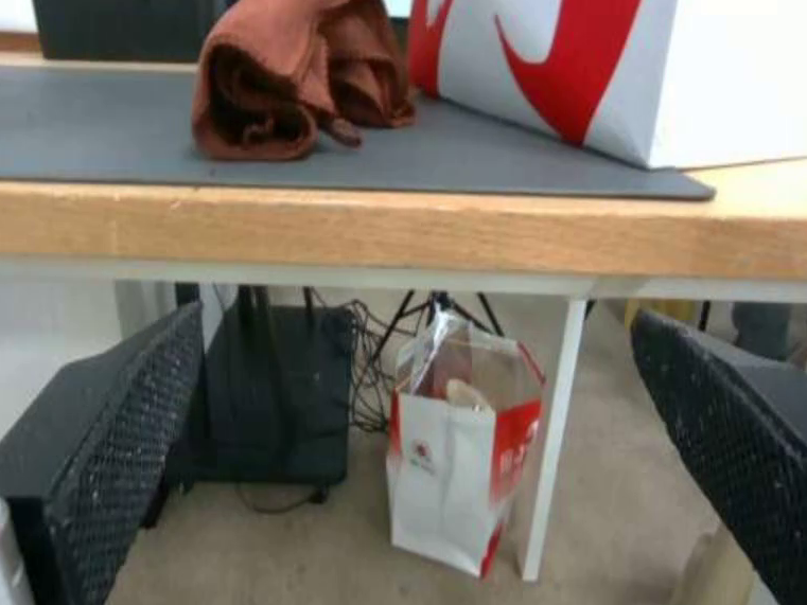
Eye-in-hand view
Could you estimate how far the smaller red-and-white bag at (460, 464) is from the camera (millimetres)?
1007 millimetres

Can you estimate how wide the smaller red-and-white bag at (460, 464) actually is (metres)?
0.287 metres

